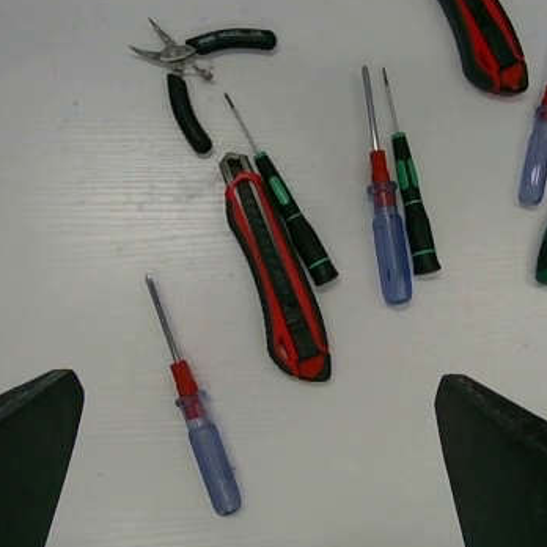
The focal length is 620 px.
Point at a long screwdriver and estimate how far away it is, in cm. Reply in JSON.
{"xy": [389, 231], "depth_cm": 40.4}
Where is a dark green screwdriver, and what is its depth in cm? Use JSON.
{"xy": [312, 252], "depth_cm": 40.1}
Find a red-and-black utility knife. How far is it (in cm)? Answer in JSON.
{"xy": [491, 47], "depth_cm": 41.2}
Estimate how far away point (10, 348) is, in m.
0.402
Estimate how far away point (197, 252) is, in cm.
41.2
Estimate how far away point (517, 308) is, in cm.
41.9
